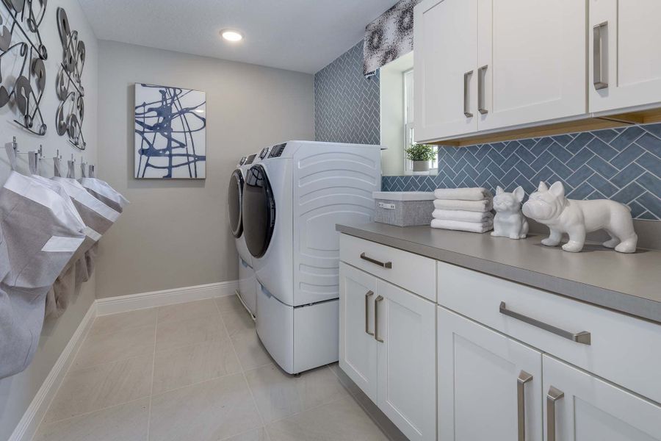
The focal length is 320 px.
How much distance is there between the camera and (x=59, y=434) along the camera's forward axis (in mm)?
1455

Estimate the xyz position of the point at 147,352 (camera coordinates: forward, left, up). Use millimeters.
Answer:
(2180, 1229, -884)

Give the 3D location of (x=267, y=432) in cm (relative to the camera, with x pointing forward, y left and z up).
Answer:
(147, 28, -96)

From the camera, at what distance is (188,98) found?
2939 mm

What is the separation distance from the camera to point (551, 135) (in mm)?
1356

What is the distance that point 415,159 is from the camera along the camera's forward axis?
2.09 metres

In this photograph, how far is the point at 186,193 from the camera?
3.03 m

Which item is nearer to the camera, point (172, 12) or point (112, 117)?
point (172, 12)

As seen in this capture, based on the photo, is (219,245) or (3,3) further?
(219,245)

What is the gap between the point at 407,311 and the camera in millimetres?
1258

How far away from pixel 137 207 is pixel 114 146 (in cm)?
54

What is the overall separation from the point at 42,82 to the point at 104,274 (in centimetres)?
180

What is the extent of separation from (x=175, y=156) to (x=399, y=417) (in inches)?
106

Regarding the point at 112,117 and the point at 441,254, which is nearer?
the point at 441,254

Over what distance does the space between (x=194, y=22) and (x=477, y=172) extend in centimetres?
226

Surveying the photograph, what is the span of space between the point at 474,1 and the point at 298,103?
232 cm

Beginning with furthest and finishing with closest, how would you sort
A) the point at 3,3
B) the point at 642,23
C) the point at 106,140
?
1. the point at 106,140
2. the point at 3,3
3. the point at 642,23

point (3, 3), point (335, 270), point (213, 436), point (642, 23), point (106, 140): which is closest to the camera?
point (642, 23)

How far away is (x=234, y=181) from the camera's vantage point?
2.62 meters

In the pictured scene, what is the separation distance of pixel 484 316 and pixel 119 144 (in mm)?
3049

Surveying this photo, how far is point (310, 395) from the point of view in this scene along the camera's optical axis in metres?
1.74

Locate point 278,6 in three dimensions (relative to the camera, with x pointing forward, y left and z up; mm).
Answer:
(2189, 349, 1443)

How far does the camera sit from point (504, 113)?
1.26 m
